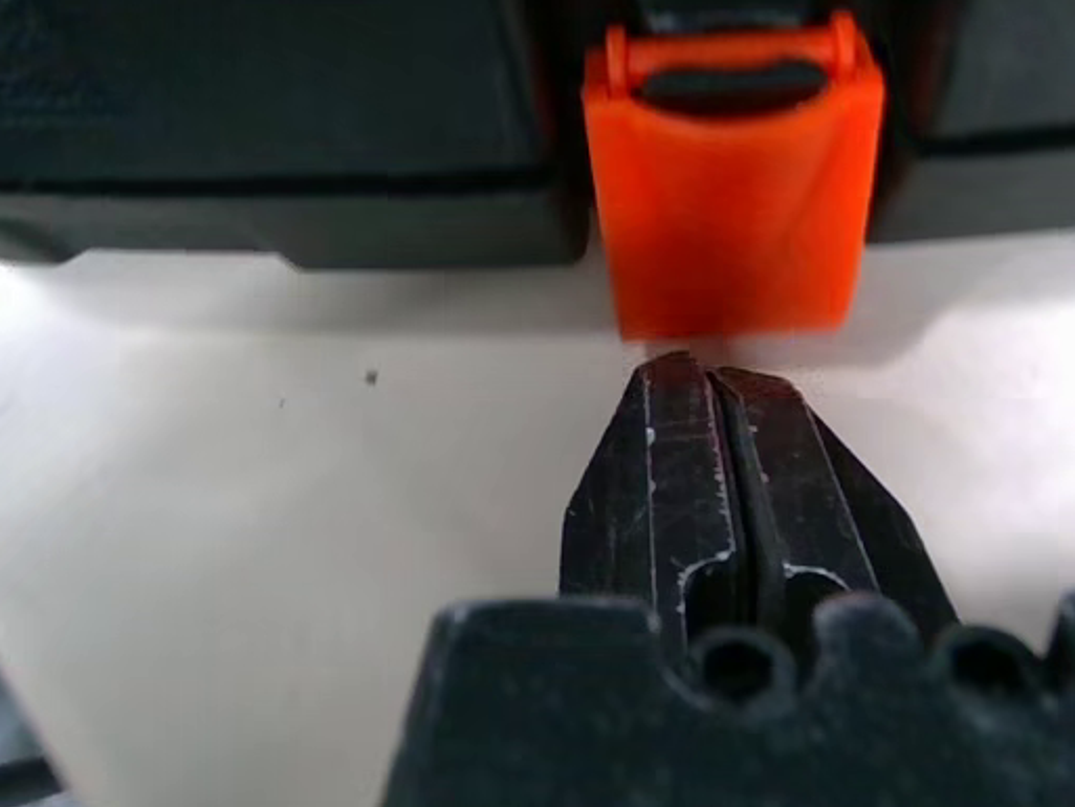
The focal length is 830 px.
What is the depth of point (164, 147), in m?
0.073
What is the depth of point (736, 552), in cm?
6.6
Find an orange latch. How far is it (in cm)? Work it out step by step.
Location: (732, 212)
Edges: (595, 186), (875, 168)
Apparent span = √((875 - 595)² + (186 - 168)²) = 281 px
Real span ≈ 2.5 cm
Distance from the camera = focal length · real span / apparent span = 830 · 2.5 / 281 = 7.4 cm
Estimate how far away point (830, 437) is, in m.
0.089
